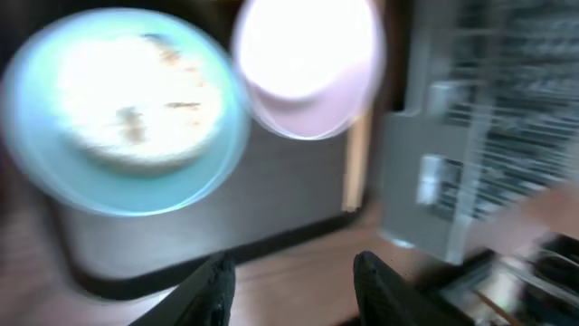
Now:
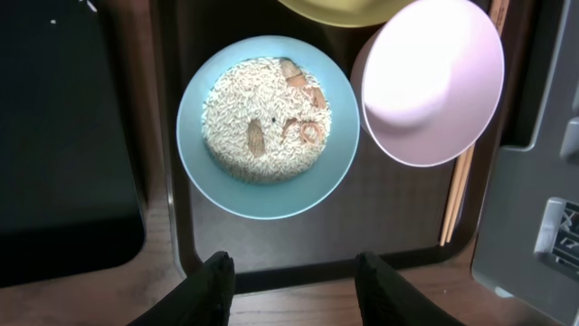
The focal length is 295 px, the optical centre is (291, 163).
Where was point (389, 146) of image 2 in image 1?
[282, 122]
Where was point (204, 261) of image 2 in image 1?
[98, 269]
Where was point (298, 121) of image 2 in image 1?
[182, 105]
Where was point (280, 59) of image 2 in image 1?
[148, 36]
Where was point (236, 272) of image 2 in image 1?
[140, 273]
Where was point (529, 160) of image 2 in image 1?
[411, 123]
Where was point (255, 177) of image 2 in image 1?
[143, 169]
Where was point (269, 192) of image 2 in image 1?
[159, 184]
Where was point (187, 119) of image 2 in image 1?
[33, 111]
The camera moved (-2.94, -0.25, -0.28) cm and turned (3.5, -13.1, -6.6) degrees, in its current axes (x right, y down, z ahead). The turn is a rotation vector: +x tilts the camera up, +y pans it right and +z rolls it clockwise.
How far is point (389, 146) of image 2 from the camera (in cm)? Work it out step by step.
In image 1: (282, 122)
Lens distortion: small
Without the rotation = (282, 122) rotated by (-3.5, 13.1, 6.6) degrees = (354, 143)
Parallax in x = 354 − 389 = -35 px
Pixels from centre = 354 − 291 = 63 px
Depth = (focal length × move right − pixels from centre × move ahead) / parallax = (295 × (-2.94) − 63 × (-0.28)) / (-35) = (-867.3 − (-17.64)) / (-35) = -849.66 / (-35) = 24.3 cm
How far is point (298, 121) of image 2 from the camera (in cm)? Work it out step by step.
In image 1: (182, 105)
Lens distortion: small
Without the rotation = (182, 105) rotated by (-3.5, 13.1, 6.6) degrees = (260, 118)
Parallax in x = 260 − 298 = -38 px
Pixels from centre = 260 − 291 = -31 px
Depth = (focal length × move right − pixels from centre × move ahead) / parallax = (295 × (-2.94) − (-31) × (-0.28)) / (-38) = (-867.3 − 8.68) / (-38) = -875.98 / (-38) = 23.1 cm
